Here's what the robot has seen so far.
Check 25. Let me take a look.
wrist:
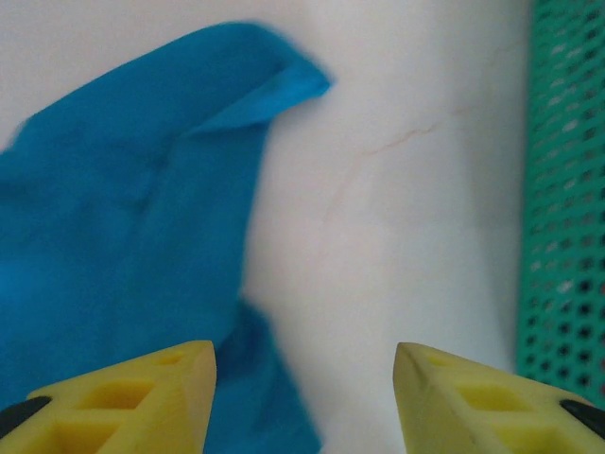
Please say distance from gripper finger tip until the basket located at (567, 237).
I estimate 6.4 in.
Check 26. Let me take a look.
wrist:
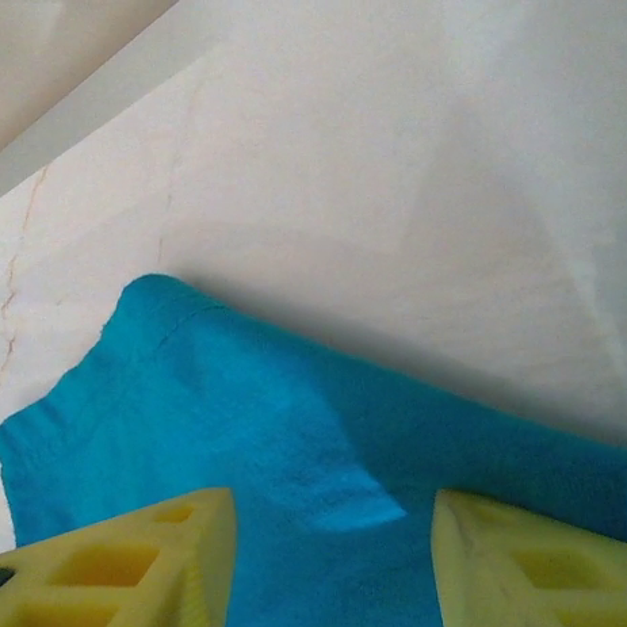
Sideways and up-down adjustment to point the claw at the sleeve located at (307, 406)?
Approximately 0.2 in left and 0.5 in up.
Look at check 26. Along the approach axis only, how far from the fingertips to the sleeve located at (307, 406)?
The sleeve located at (307, 406) is 0.7 in ahead.
